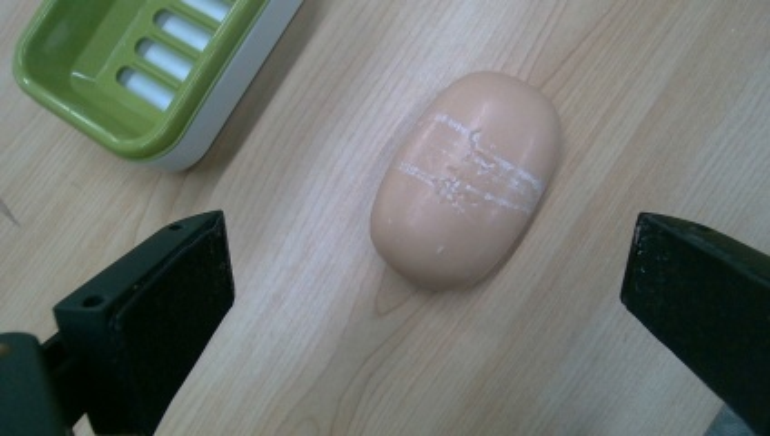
### Measure the width of the peach oval soap bar from the image.
a) 1.1 inches
b) 2.3 inches
c) 4.6 inches
b

### What is the length of the peach oval soap bar at its widest or tallest, whichever is longer?
a) 1.9 inches
b) 3.6 inches
c) 1.0 inches
d) 0.5 inches
b

### Please give distance of the peach oval soap bar near <469, 173> from the green soap dish near <140, 68>.
a) 1.9 inches
b) 1.0 inches
c) 6.8 inches
d) 3.6 inches
c

